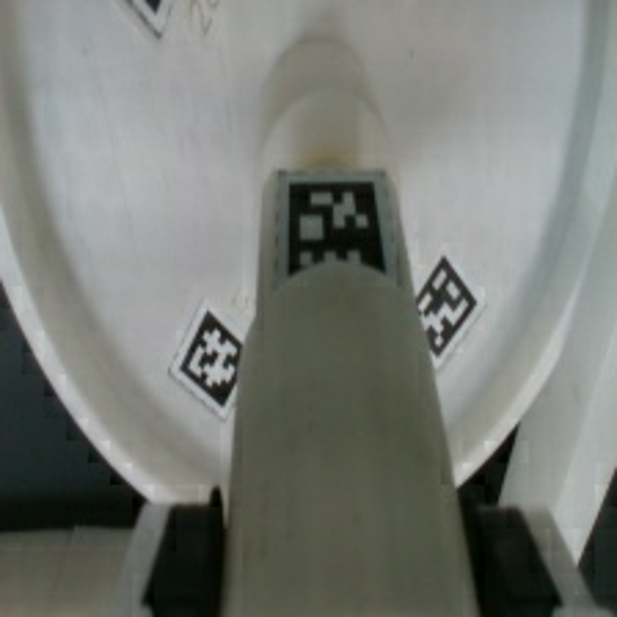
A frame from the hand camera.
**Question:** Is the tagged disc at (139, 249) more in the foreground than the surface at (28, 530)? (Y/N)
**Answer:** Y

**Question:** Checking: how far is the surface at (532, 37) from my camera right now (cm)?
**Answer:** 13.7 cm

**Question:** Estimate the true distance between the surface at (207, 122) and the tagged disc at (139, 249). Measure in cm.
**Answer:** 3.6 cm

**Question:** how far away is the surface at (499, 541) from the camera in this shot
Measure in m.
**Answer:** 0.078 m

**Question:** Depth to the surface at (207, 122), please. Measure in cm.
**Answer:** 13.8 cm

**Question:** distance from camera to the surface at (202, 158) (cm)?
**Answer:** 14.1 cm

